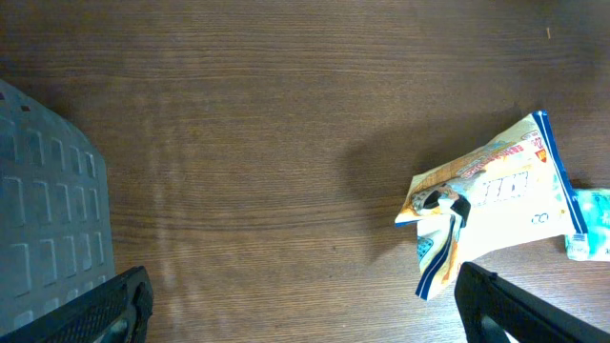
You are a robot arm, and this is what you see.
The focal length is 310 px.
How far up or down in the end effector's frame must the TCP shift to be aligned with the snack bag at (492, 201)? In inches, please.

Go 3.3 inches down.

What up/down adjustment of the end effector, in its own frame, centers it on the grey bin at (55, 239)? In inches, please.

You'd move 2.5 inches down.

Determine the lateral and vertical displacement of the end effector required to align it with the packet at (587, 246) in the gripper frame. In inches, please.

It's 11.7 inches right and 5.5 inches down.

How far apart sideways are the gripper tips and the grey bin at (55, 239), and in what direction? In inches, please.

Looks like 6.9 inches left.

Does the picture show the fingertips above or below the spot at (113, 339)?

In the picture, the fingertips are above the spot at (113, 339).

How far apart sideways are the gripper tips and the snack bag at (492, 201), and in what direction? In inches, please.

Looks like 7.1 inches right.

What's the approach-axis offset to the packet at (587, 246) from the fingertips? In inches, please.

Roughly 7.3 inches ahead of the tips.

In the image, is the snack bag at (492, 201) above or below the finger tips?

In the image, the snack bag at (492, 201) is above the finger tips.

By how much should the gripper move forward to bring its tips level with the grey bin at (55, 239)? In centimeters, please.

The grey bin at (55, 239): 10.0 centimeters.

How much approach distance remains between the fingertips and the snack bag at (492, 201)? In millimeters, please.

Roughly 184 millimeters.

